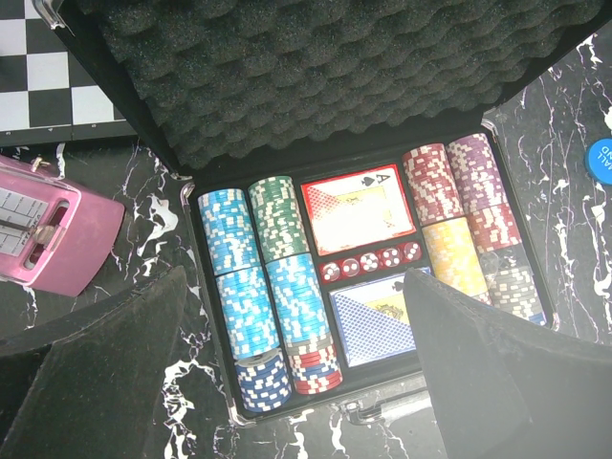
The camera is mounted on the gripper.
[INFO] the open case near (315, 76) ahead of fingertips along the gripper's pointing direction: 0.141 meters
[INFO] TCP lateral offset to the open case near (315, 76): Right 0.011 meters
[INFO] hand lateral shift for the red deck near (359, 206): Right 0.055 meters
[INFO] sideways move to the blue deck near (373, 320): Right 0.065 meters
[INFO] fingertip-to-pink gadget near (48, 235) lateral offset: Left 0.182 meters
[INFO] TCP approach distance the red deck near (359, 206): 0.153 meters
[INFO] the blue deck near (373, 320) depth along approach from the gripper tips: 0.065 meters
